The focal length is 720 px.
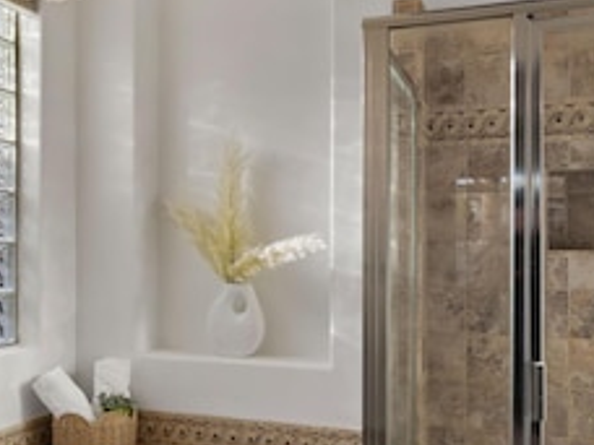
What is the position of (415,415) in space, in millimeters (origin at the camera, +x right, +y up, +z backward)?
(317, -524, -1958)

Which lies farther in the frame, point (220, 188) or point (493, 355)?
point (220, 188)

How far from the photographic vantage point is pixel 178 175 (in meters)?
2.93

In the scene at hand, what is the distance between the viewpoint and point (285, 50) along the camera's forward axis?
279 cm

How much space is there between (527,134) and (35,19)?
75.2 inches

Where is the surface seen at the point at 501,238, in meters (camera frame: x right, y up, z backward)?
(0.50, -0.04, -1.81)

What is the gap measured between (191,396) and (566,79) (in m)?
1.74

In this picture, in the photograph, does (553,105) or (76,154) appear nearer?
(553,105)

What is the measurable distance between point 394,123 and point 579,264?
0.58m

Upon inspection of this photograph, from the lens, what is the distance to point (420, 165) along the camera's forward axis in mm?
1966

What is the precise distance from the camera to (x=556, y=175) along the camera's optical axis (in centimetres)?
176

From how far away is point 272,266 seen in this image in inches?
106

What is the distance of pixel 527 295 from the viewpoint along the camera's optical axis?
5.70 ft

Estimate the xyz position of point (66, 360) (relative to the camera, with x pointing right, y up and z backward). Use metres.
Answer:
(-0.93, -0.55, -2.81)

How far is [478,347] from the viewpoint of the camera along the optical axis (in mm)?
1890

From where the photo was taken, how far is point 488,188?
6.08 ft

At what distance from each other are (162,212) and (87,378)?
2.44 ft

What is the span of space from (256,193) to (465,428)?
4.15 ft

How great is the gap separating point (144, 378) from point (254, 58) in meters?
1.34

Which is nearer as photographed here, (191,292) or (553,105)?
(553,105)

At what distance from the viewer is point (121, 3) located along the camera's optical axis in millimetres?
2863
